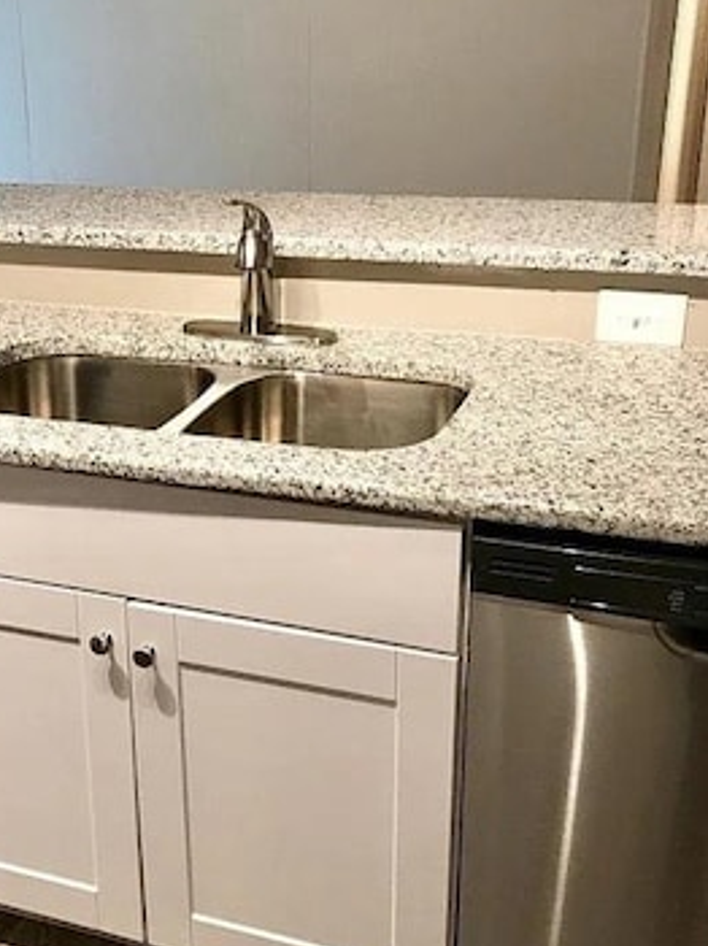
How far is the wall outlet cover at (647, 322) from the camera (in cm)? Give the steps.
Endpoints: (595, 315), (687, 321)
Physical size ≈ 13.8 cm
Apparent size = √((687 - 595)² + (321 - 315)²) = 92 px
Focal length ≈ 1390 px
Distance = focal length · physical size / apparent size = 1390 · 13.8 / 92 = 208.5 cm
